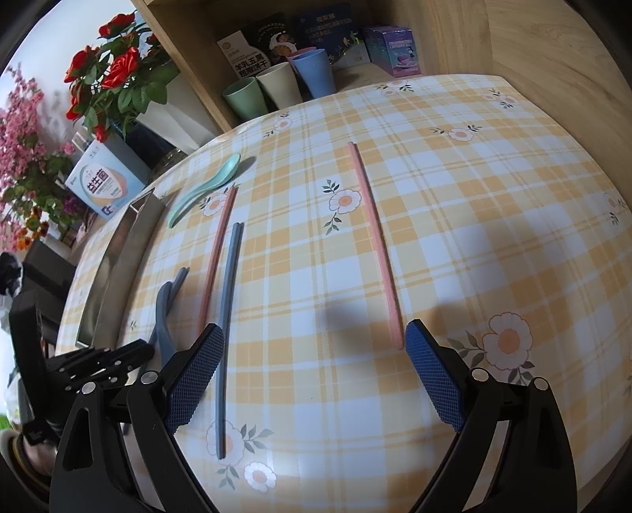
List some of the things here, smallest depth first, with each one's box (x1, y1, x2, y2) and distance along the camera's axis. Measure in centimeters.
- pink chopstick: [347, 142, 404, 350]; 14.7 cm
- metal tray: [76, 189, 165, 349]; 23.1 cm
- pink chopstick: [197, 185, 237, 333]; 25.8 cm
- green spoon: [167, 153, 241, 228]; 30.6 cm
- blue cup: [292, 49, 336, 99]; 35.1 cm
- beige cup: [256, 62, 302, 109]; 36.2 cm
- green cup: [222, 77, 269, 121]; 36.2 cm

